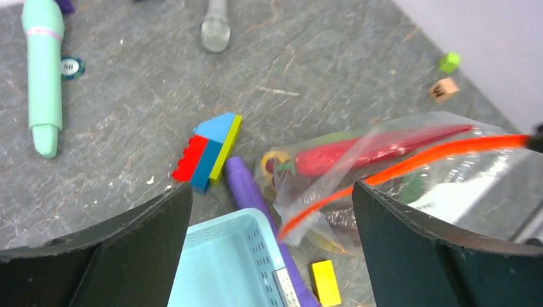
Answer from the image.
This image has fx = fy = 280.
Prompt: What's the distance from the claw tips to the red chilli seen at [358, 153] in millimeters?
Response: 120

